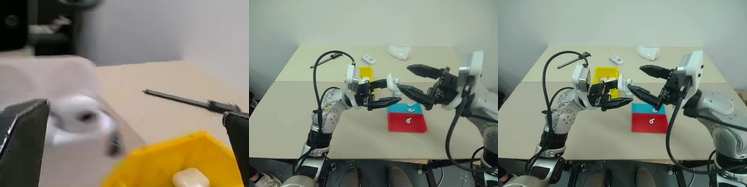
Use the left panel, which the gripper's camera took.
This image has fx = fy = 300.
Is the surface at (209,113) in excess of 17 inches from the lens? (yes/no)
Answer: yes
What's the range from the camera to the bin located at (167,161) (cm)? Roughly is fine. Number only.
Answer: 42
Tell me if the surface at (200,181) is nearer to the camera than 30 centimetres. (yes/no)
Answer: no
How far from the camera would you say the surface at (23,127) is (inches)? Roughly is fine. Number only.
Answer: 3
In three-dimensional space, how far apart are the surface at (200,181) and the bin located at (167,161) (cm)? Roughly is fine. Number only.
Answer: 6
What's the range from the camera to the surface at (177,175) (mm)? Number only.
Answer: 444
